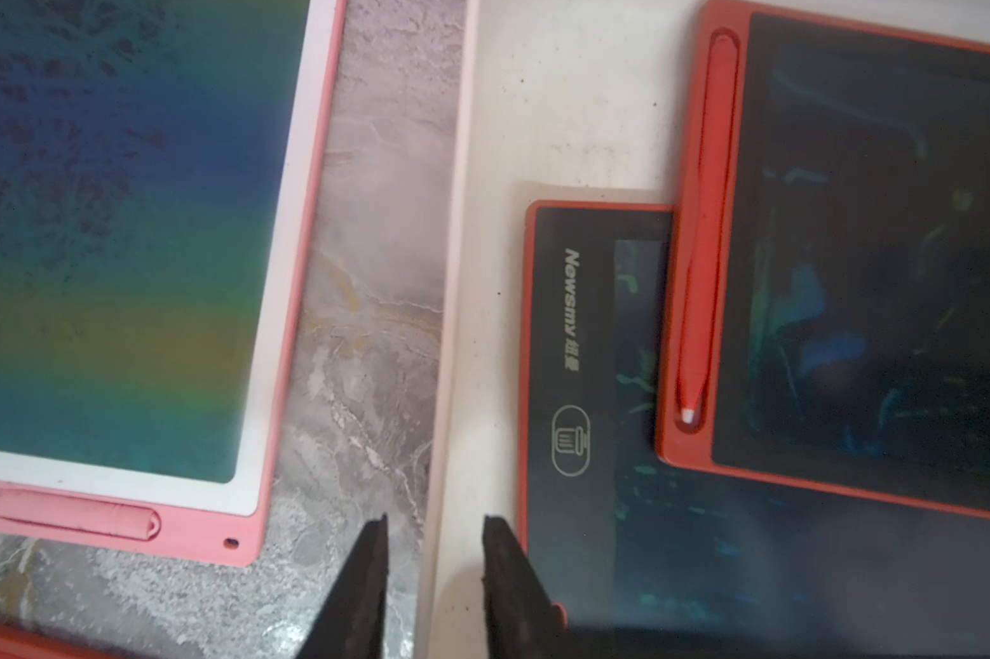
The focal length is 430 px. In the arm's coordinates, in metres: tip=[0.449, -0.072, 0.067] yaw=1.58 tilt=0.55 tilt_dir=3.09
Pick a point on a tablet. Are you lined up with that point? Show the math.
Tablet: pixel (874, 312)
Where the gripper would land: (430, 465)
Offset right in the picture ~ 0.139 m
Offset up in the picture ~ 0.049 m
Picture right, in the arm's axes = (cos(yaw), sin(yaw)) = (cos(1.58), sin(1.58)) = (-0.009, 1.000)
Picture up, in the arm's axes = (-sin(yaw), cos(yaw)) = (-1.000, -0.009)
Move = offset right * picture right + offset up * picture up = 0.139 * (-0.009, 1.000) + 0.049 * (-1.000, -0.009) = (-0.050, 0.139) m
Goal = tip + move = (0.449, -0.072) + (-0.050, 0.139) = (0.399, 0.067) m
Length of the move = sqrt((-0.050)**2 + 0.139**2) = 0.148 m
Lined up (within 0.02 m)? 0.148 >= 0.02, so no
